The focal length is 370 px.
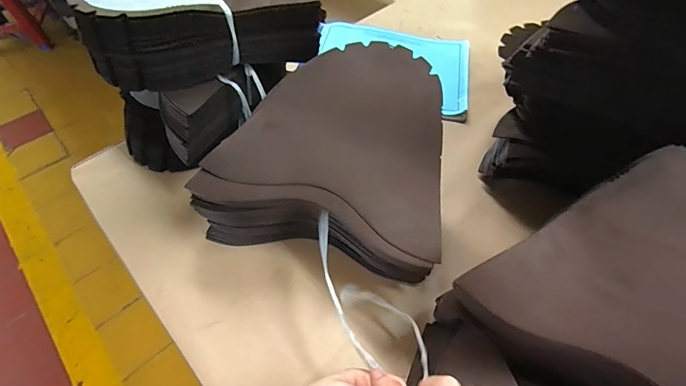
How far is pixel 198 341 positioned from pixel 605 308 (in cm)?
37.6

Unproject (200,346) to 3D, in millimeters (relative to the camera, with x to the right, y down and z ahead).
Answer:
(-151, 163, 393)

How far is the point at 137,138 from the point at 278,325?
0.32m

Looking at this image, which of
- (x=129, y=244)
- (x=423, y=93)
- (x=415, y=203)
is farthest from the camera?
(x=129, y=244)

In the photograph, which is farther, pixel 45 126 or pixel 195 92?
pixel 45 126

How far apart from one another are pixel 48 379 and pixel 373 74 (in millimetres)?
1261

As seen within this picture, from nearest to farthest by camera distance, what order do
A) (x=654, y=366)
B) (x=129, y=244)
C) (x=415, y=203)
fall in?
(x=654, y=366) → (x=415, y=203) → (x=129, y=244)

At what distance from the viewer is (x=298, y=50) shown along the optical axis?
0.48 m

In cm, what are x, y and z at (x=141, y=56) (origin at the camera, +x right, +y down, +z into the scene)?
(-21.3, -14.4, 39.1)

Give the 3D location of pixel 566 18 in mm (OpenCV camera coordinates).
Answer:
(218, -170, 362)

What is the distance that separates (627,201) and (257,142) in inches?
13.50

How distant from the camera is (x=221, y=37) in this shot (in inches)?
16.13

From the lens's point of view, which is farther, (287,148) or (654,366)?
(287,148)

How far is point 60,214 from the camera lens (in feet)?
4.22

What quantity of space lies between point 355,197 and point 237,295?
0.18 m

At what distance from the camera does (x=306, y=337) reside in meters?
0.40

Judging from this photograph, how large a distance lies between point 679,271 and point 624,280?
38 millimetres

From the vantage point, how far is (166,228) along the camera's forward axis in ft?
1.55

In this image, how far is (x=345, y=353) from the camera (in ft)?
1.28

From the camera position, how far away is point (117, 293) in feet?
3.83

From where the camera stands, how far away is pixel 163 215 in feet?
1.58

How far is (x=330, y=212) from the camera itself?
389 millimetres

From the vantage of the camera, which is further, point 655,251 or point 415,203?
point 415,203
